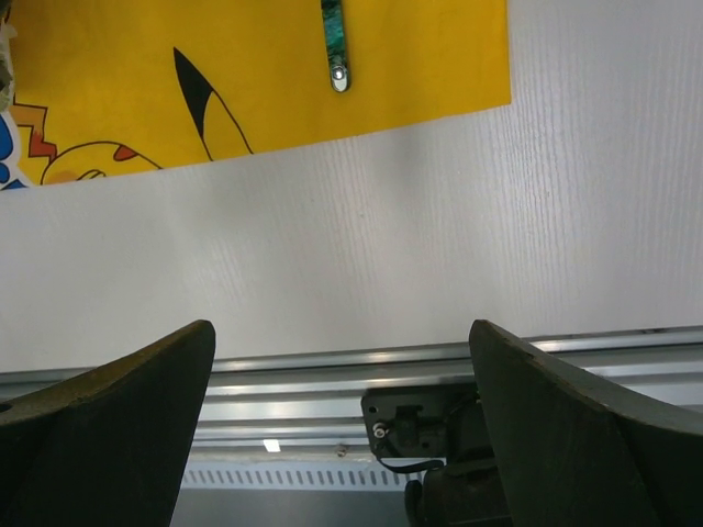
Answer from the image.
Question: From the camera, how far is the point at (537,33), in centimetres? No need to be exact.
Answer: About 26 cm.

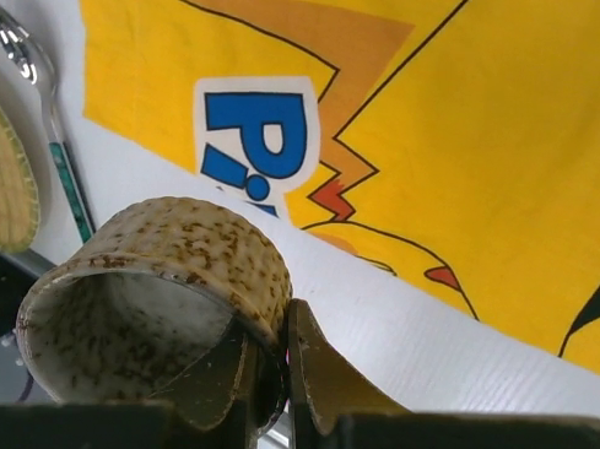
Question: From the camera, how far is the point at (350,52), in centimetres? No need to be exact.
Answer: About 23 cm.

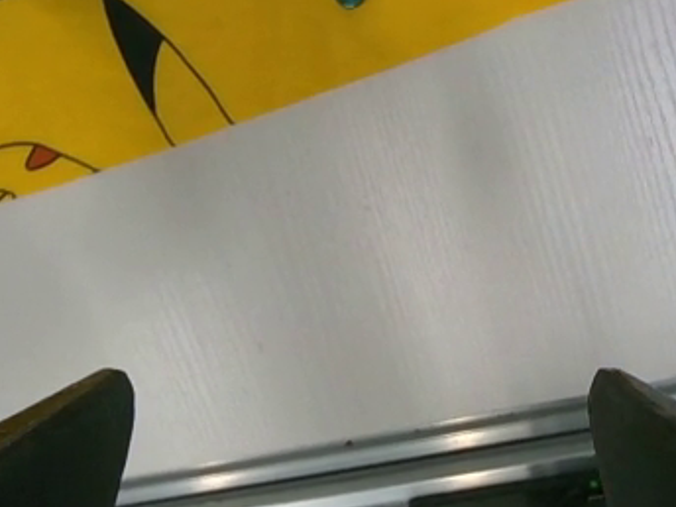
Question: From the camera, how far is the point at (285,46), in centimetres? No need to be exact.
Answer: About 35 cm.

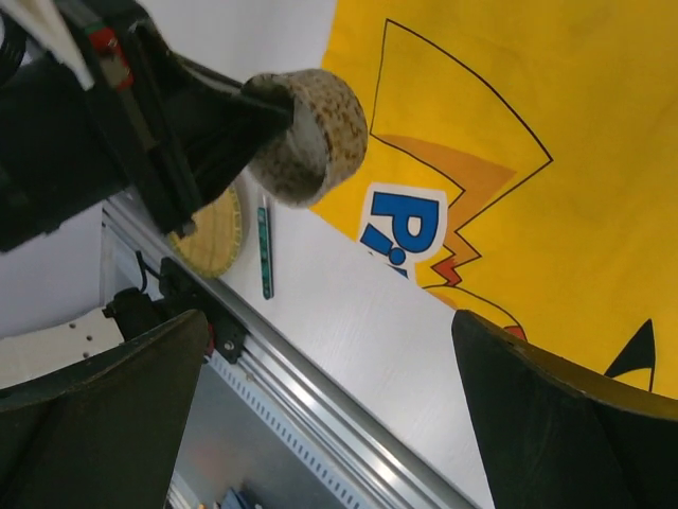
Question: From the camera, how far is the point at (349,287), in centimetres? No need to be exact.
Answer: About 44 cm.

